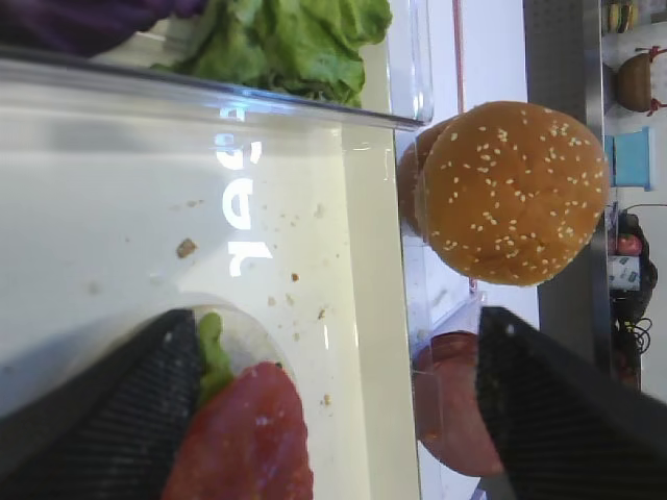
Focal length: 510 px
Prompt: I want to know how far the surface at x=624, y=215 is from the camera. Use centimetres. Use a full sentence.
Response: The depth at the surface at x=624, y=215 is 161.2 cm.

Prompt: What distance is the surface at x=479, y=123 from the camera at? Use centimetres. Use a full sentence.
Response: The distance between the lens and the surface at x=479, y=123 is 24.4 cm.

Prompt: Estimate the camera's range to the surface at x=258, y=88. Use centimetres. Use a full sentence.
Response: The depth of the surface at x=258, y=88 is 17.4 cm.

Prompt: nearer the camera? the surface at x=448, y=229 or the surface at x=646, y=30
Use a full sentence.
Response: Measured from the camera, the closer of the surface at x=448, y=229 and the surface at x=646, y=30 is the surface at x=448, y=229.

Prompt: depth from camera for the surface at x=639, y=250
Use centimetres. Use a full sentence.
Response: Along the camera's viewing axis, the surface at x=639, y=250 is 150.2 cm out.

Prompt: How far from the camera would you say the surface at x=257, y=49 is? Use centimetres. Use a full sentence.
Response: The surface at x=257, y=49 has a depth from the camera of 15.1 cm.

